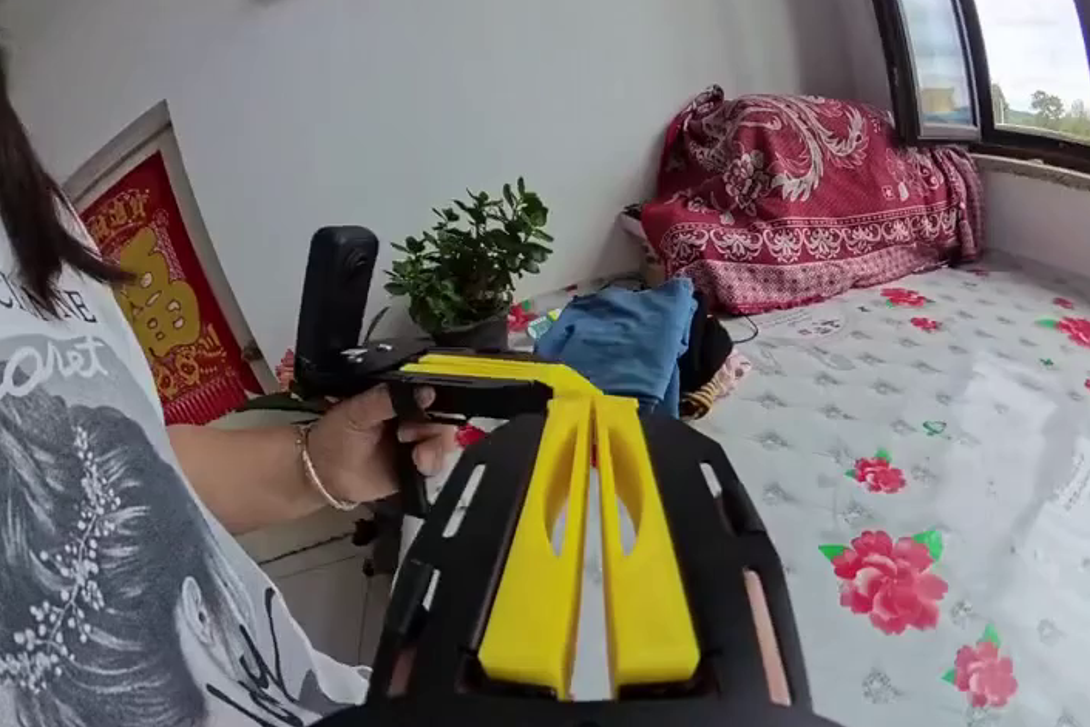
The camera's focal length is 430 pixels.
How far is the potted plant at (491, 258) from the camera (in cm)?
84.8
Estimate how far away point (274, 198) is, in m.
1.033
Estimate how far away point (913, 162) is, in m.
0.882
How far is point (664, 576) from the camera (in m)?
0.070
